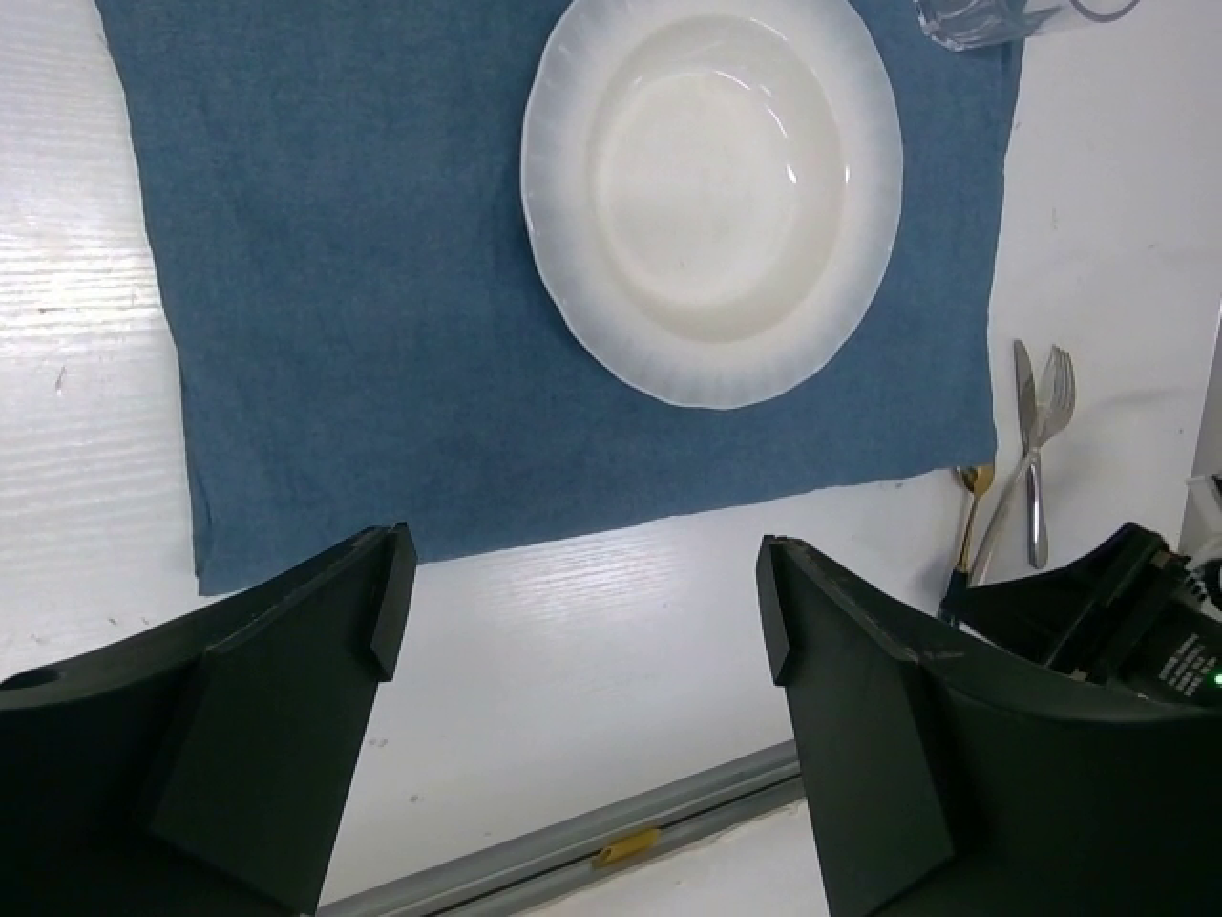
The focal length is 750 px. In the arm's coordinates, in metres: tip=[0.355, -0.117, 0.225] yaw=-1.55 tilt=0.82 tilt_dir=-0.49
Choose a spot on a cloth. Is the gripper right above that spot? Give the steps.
Cloth: pixel (384, 367)
Where the gripper would land: (382, 422)
Gap right in the picture: about 0.002 m
Gap up in the picture: about 0.024 m
Picture right, in the arm's axes = (cos(yaw), sin(yaw)) = (cos(-1.55), sin(-1.55)) = (0.021, -1.000)
Picture up, in the arm's axes = (-sin(yaw), cos(yaw)) = (1.000, 0.021)
Move = gap right * picture right + gap up * picture up = 0.002 * (0.021, -1.000) + 0.024 * (1.000, 0.021) = (0.024, -0.001) m
New position = tip + move = (0.355, -0.117) + (0.024, -0.001) = (0.379, -0.118) m
Length of the move = sqrt(0.024^2 + (-0.001)^2) = 0.024 m
Lined up (within 0.02 m)? 0.024 >= 0.02, so no
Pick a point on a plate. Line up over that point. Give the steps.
Plate: pixel (715, 153)
Where the gripper would land: (382, 422)
Gap right in the picture: about 0.165 m
Gap up in the picture: about 0.126 m
Picture right, in the arm's axes = (cos(yaw), sin(yaw)) = (cos(-1.55), sin(-1.55)) = (0.021, -1.000)
Picture up, in the arm's axes = (-sin(yaw), cos(yaw)) = (1.000, 0.021)
Move = gap right * picture right + gap up * picture up = 0.165 * (0.021, -1.000) + 0.126 * (1.000, 0.021) = (0.129, -0.162) m
New position = tip + move = (0.355, -0.117) + (0.129, -0.162) = (0.484, -0.279) m
Length of the move = sqrt(0.129^2 + (-0.162)^2) = 0.207 m
Already lined up (within 0.02 m)? 0.207 >= 0.02, so no
